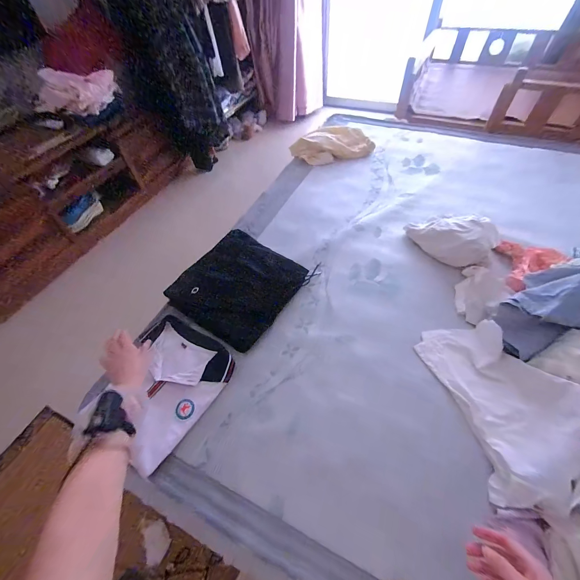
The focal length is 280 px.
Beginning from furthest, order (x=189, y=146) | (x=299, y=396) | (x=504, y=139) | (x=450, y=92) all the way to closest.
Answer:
(x=450, y=92) > (x=189, y=146) > (x=504, y=139) > (x=299, y=396)

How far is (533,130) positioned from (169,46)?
194.7cm

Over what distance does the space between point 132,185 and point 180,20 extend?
0.909 meters

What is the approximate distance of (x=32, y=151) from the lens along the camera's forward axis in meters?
1.159

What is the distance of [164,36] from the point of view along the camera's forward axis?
145.1 centimetres

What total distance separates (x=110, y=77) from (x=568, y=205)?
6.623ft

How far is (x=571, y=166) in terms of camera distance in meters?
1.016

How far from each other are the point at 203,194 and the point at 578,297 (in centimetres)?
228.2

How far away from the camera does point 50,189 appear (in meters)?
1.294

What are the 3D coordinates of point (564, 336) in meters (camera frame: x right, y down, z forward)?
(0.596, 0.101, 0.599)

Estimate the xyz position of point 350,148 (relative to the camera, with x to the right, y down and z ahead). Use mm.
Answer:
(270, -628, 1225)

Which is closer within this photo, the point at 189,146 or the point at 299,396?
the point at 299,396

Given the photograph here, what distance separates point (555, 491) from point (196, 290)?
845mm

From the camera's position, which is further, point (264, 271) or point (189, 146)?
point (189, 146)

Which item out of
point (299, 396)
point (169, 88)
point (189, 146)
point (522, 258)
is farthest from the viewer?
point (189, 146)

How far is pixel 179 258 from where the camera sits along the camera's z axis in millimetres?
2316

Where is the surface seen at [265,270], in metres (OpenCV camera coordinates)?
(-0.073, -0.058, 0.824)

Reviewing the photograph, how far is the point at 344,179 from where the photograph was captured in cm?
117.1

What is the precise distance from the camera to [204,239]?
2447 millimetres

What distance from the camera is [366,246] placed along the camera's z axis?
92.0 cm

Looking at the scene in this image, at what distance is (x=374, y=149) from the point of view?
1.243 m

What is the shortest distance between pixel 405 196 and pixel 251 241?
638 millimetres

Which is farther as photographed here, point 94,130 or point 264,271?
point 94,130
